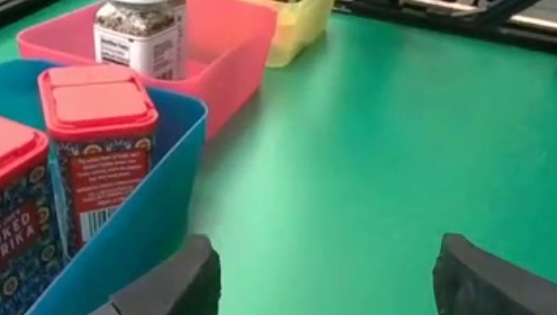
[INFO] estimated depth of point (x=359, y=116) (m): 0.477
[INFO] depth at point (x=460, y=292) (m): 0.091
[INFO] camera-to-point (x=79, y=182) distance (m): 0.239
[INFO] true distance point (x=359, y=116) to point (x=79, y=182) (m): 0.296
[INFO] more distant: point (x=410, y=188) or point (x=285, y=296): point (x=410, y=188)
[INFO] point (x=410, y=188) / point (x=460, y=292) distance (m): 0.291
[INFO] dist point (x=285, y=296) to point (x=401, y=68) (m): 0.409
